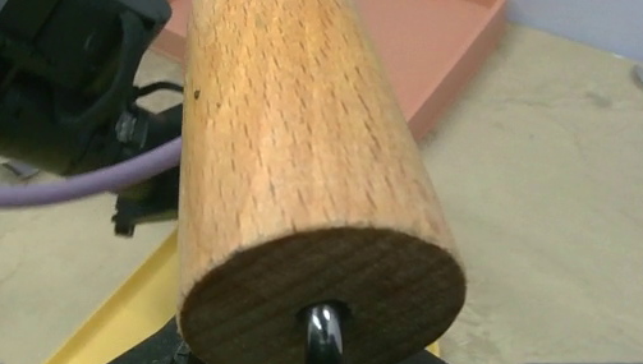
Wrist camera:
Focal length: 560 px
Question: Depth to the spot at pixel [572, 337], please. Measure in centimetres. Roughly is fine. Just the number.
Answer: 38

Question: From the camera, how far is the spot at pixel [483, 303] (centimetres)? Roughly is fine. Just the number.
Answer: 39

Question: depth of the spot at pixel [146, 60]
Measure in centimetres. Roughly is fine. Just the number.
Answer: 59

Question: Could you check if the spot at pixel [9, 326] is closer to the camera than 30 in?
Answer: Yes

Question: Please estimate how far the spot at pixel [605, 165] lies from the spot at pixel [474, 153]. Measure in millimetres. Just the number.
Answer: 101

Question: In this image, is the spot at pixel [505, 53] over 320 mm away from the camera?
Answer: Yes

